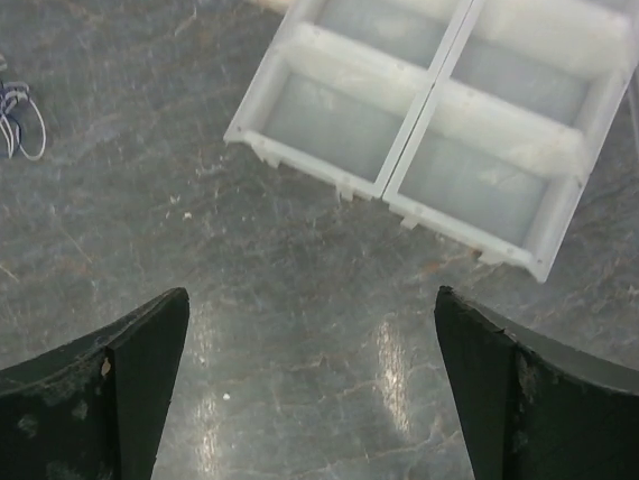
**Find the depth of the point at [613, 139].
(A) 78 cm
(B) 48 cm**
(B) 48 cm

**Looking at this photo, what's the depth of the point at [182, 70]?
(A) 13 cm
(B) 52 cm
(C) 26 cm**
(B) 52 cm

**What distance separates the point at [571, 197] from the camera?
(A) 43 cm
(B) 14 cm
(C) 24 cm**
(A) 43 cm

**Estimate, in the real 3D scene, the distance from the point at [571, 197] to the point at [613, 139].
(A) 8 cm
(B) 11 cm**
(B) 11 cm

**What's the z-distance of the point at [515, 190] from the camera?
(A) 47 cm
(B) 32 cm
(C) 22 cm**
(A) 47 cm

